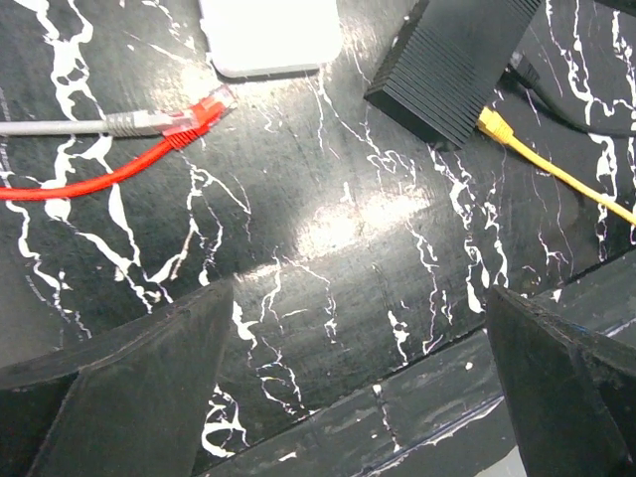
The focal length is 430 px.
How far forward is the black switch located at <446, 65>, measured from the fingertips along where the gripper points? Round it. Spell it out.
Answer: seventeen centimetres
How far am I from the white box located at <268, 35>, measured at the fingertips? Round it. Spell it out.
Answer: sixteen centimetres
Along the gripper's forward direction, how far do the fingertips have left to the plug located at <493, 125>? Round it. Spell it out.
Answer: sixteen centimetres
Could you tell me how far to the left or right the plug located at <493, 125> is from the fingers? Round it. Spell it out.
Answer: nine centimetres to the right
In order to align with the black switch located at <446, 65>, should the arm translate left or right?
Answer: right
